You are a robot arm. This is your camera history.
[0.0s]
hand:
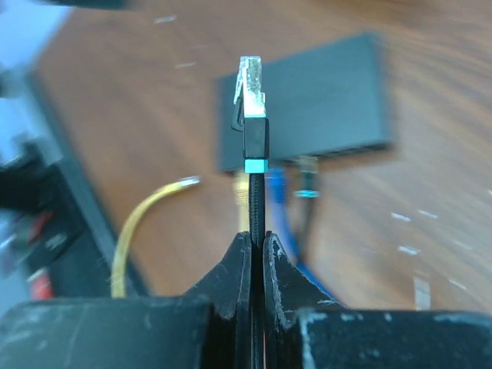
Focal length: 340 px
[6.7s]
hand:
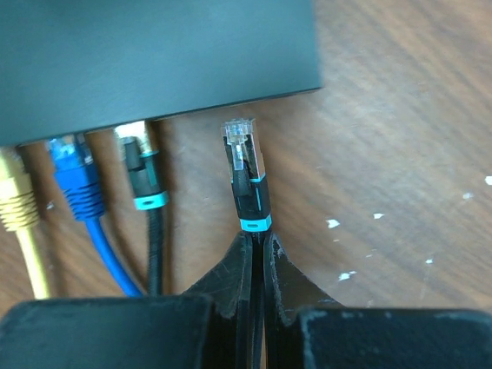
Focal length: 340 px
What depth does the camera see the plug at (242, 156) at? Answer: Looks like 12.3 cm.
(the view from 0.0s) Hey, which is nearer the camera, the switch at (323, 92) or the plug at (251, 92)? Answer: The plug, by the look of it.
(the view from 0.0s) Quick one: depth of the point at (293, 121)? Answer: It's 29.9 cm away.
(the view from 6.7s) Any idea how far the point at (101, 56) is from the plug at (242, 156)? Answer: Close to 5.8 cm.
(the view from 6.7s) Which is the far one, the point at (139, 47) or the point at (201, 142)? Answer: The point at (201, 142), by depth.
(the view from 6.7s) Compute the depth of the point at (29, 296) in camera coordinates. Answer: I'd say 16.9 cm.
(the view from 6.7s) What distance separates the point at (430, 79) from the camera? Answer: That's 13.1 cm.
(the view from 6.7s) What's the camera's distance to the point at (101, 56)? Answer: It's about 11.7 cm away.
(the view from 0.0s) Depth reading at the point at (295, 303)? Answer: Maybe 7.2 cm.
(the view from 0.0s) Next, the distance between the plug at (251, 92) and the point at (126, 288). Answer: Straight line: 33.4 cm.
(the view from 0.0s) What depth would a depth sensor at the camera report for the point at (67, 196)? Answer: About 46.7 cm from the camera.
